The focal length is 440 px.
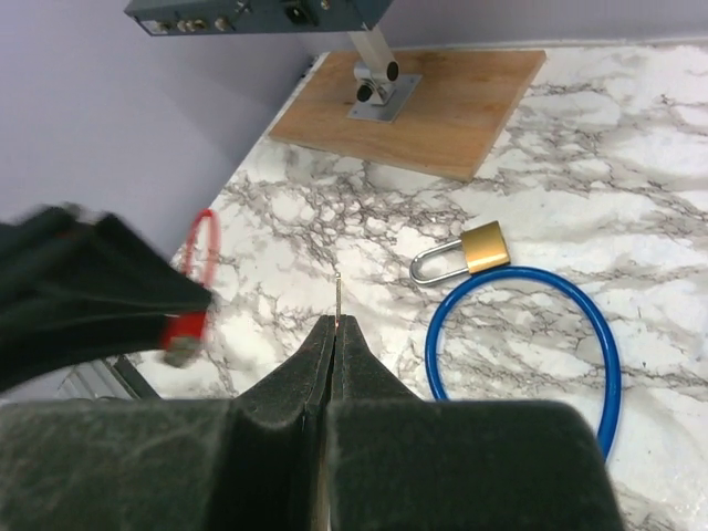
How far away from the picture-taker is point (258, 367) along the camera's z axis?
0.579 metres

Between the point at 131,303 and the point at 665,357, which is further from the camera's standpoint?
the point at 665,357

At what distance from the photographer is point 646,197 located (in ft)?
1.440

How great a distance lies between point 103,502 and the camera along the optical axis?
3.0 cm

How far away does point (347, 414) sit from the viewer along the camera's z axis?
3.4cm

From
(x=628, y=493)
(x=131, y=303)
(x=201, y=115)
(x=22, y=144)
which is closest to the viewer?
(x=131, y=303)

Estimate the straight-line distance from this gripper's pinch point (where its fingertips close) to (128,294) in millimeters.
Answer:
143

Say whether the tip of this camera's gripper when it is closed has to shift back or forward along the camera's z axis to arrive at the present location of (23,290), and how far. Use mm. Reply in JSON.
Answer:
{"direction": "forward", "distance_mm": 44}

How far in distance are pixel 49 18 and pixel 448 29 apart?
597 mm

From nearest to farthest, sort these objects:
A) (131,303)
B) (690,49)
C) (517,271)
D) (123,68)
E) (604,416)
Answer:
1. (131,303)
2. (604,416)
3. (517,271)
4. (690,49)
5. (123,68)

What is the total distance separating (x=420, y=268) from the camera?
53.1 centimetres

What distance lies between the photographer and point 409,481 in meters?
0.030

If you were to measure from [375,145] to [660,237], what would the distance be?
39.7 centimetres

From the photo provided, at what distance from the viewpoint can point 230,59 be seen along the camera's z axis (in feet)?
2.726

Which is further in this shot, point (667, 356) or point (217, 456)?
point (667, 356)

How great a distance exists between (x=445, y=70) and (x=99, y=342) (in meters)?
0.617

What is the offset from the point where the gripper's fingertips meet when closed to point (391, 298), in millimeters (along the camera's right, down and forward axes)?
(48, 17, 381)

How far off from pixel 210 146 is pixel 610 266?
0.727m

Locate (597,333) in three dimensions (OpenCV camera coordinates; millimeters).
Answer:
(220, 60, 394)

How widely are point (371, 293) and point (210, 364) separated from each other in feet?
0.864

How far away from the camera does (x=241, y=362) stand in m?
0.598

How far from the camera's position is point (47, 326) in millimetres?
202

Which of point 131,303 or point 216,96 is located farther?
point 216,96

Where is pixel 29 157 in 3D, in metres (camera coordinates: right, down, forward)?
(-0.496, -0.167, 0.649)

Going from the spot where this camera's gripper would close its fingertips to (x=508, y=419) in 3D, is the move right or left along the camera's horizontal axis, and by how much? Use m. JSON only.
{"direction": "right", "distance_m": 0.018}

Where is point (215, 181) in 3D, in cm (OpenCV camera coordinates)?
(-28.8, -17.4, 87.9)

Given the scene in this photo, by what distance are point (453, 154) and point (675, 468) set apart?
0.413 meters
